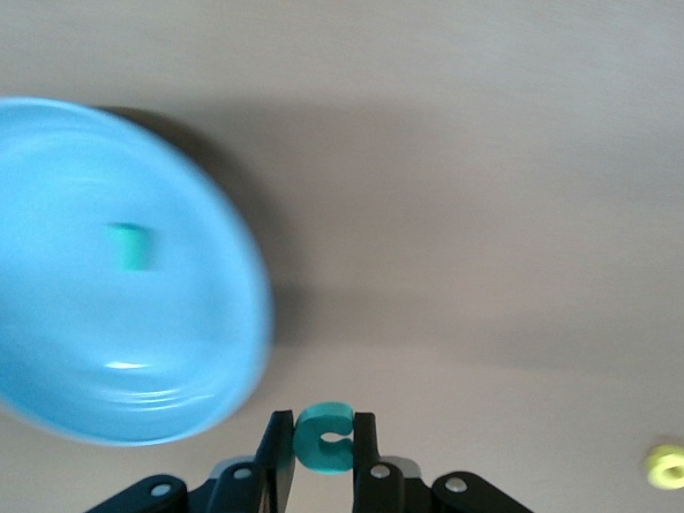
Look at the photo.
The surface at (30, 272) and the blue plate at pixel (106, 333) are 54 mm apart.
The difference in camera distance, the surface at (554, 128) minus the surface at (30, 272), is -54 mm.
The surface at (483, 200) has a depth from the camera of 218 mm.
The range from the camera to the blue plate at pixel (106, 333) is 268 mm.
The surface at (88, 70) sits 217 mm from the camera.
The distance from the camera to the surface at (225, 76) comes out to 211 mm.
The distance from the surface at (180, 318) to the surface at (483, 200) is 179 mm.
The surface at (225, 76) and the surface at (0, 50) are 110 mm apart.
